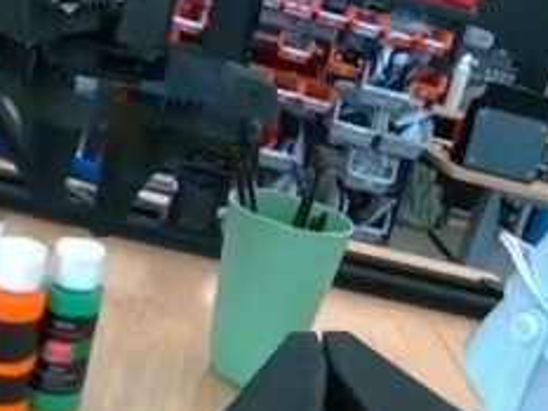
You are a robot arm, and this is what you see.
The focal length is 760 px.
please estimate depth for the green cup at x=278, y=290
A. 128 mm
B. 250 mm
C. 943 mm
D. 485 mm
D
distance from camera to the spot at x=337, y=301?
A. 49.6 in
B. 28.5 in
B
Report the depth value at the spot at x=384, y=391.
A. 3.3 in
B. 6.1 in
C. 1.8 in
A
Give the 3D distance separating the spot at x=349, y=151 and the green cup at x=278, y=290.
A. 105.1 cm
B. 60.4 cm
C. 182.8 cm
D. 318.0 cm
C
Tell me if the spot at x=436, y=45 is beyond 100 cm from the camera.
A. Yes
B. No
A
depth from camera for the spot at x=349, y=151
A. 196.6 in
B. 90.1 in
B
